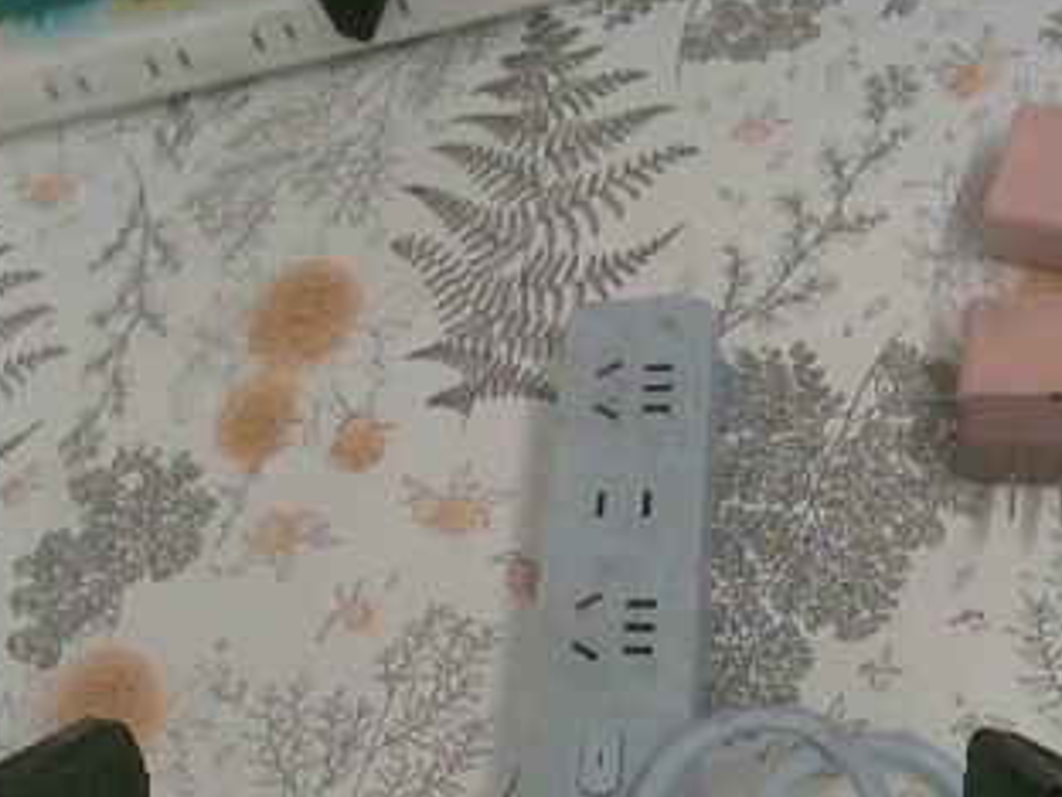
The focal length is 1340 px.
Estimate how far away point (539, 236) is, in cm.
43.5
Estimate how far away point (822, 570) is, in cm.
37.1
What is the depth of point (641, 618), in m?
0.35
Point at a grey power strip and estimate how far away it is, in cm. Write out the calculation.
Location: (628, 533)
Edges: (539, 598), (705, 615)
Size in the image = √((705 − 539)² + (615 − 598)²) = 167 px
Actual size ≈ 4.5 cm
Distance = focal length × actual size / size in the image = 1340 × 4.5 / 167 = 36.1 cm
